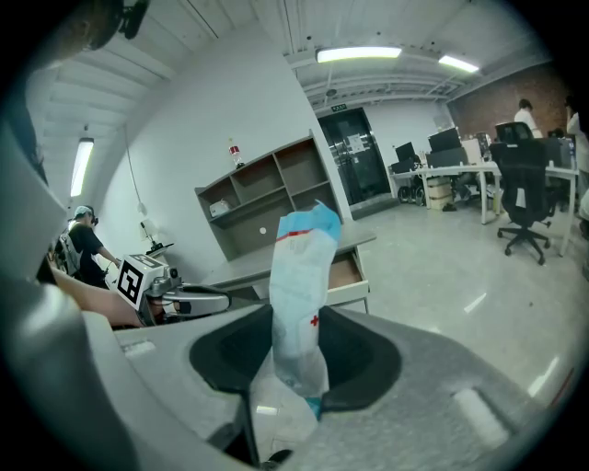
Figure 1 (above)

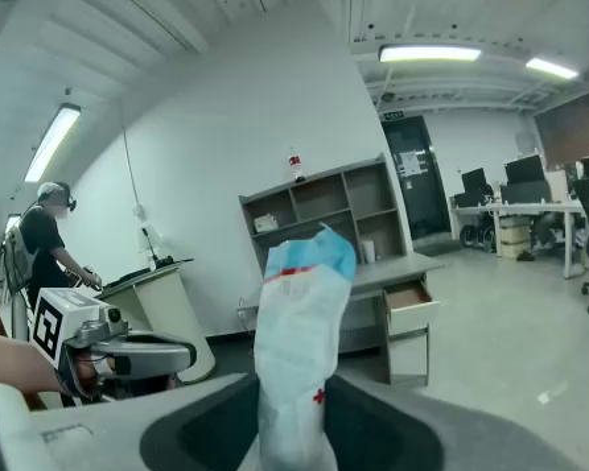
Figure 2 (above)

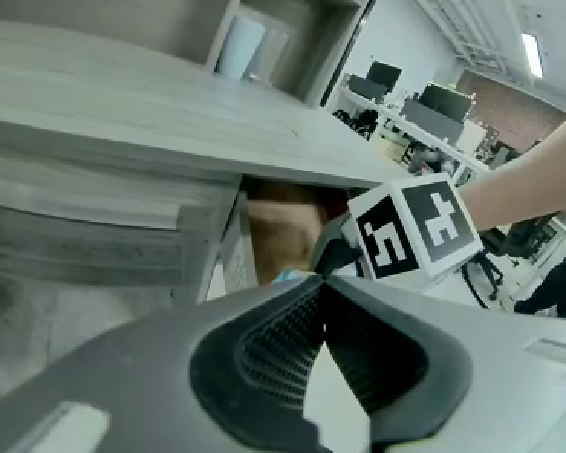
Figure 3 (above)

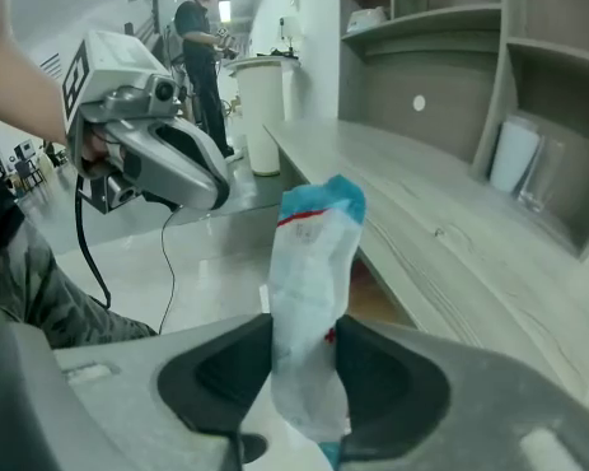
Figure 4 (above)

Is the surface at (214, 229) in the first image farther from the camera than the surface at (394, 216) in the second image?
No
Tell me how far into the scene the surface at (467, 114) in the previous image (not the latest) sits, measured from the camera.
65.2 in
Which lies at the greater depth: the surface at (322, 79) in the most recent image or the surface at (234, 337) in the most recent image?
The surface at (322, 79) in the most recent image
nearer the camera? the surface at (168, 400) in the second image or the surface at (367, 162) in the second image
The surface at (168, 400) in the second image
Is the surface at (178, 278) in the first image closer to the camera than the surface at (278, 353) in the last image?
No
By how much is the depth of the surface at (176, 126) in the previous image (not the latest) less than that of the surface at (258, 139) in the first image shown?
25.2 in
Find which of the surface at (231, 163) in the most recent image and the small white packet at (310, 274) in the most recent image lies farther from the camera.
The surface at (231, 163) in the most recent image
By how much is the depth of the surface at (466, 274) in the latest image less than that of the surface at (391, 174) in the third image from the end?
40.8 in
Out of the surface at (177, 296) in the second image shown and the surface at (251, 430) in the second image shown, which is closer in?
The surface at (251, 430) in the second image shown
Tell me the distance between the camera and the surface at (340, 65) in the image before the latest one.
115.6 in
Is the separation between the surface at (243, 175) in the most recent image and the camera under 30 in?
No
